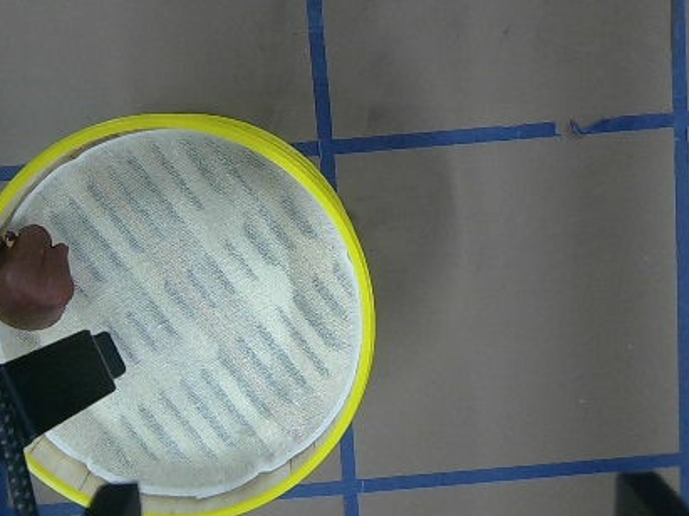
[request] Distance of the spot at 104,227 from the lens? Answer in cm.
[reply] Approx. 43.5 cm
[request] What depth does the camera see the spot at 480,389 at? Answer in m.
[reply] Approx. 0.553 m
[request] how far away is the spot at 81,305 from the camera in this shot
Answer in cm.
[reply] Approx. 44.4 cm
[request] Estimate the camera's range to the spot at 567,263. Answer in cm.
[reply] Approx. 53.8 cm
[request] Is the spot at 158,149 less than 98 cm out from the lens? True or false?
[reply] True
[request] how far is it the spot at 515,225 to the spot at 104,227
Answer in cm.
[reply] Approx. 27.0 cm
